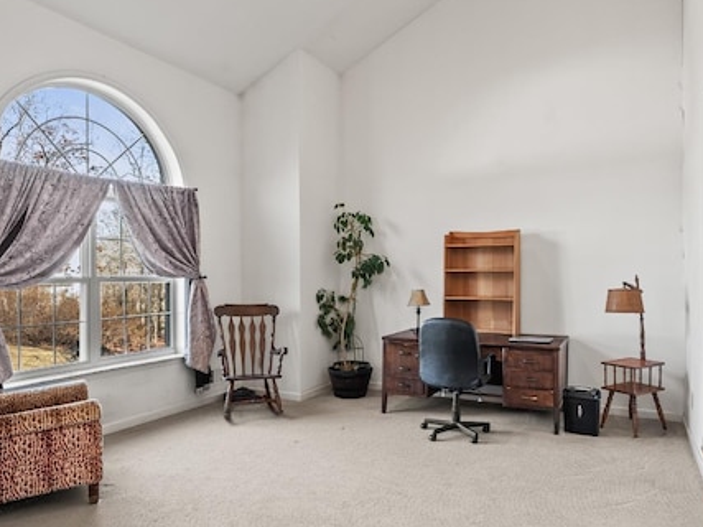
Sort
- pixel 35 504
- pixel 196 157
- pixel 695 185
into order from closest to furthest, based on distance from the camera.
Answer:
pixel 35 504, pixel 695 185, pixel 196 157

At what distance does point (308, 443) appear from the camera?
13.1 feet

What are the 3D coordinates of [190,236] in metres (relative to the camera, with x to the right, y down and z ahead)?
(-1.42, -0.24, 5.01)

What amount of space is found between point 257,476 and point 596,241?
11.1 ft

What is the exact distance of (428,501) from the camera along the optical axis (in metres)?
2.95

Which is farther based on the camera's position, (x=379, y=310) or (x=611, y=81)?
(x=379, y=310)

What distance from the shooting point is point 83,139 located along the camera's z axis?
4.38 meters

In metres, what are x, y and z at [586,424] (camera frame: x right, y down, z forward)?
(1.78, 1.22, 4.08)

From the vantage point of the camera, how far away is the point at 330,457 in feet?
12.2

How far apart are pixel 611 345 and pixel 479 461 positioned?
6.24ft

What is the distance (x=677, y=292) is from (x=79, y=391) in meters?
4.52

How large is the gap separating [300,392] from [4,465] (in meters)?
2.77

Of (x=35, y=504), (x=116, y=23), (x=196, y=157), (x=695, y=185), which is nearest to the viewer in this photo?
(x=35, y=504)

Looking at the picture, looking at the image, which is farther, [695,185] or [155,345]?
[155,345]

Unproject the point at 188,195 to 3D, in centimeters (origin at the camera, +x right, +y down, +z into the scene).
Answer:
(-143, -60, 500)

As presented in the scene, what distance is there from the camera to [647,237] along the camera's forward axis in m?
4.56

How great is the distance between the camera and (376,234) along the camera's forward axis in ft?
18.9

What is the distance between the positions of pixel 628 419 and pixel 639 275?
1.21m

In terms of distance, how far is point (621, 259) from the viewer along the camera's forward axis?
4.65m

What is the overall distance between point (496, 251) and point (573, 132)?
4.10 ft

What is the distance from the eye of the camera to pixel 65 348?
4274mm

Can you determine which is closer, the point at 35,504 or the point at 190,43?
the point at 35,504

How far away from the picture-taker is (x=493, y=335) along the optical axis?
16.0ft
